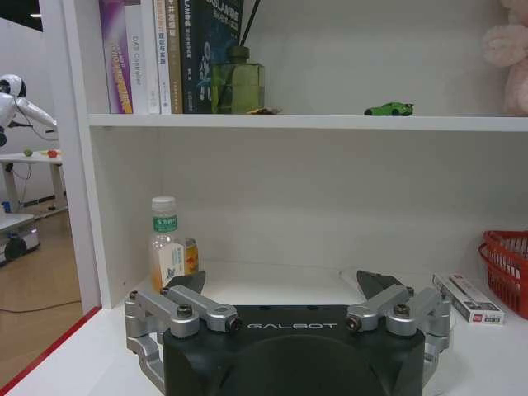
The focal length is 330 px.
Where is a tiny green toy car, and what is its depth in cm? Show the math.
Pixel: (394, 107)
Edge pixels: (367, 109), (412, 109)
Apparent size = 412 - 367 = 45 px
True size: about 7.4 cm
Distance from the camera = focal length * true size / apparent size = 330 * 7.4 / 45 = 54.3 cm
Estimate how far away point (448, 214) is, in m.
0.695
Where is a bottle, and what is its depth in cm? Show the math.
Pixel: (237, 80)
Edge pixels: (212, 80), (263, 80)
Apparent size = 263 - 212 = 51 px
True size: about 9.2 cm
Distance from the camera = focal length * true size / apparent size = 330 * 9.2 / 51 = 59.5 cm
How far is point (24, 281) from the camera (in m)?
2.231
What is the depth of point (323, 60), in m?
0.658
